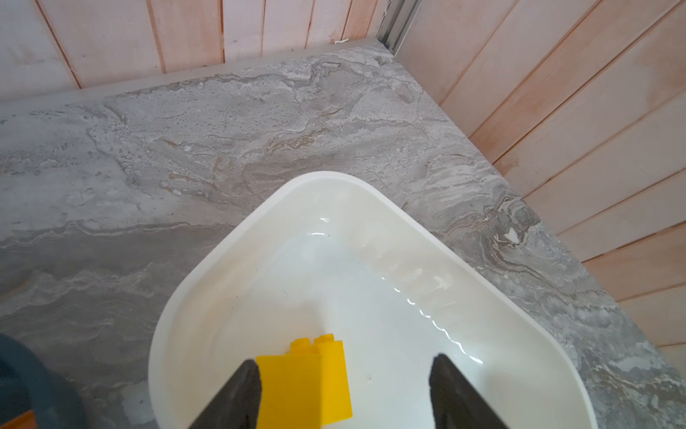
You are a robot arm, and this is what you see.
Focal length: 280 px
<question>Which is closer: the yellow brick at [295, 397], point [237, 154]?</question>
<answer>The yellow brick at [295, 397], it seems.</answer>
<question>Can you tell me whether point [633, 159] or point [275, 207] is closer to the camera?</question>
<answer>I'd say point [275, 207].</answer>
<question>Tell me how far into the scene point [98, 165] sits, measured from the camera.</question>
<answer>0.208 metres, roughly.</answer>
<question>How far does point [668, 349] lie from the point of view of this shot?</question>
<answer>About 0.384 metres from the camera.</answer>
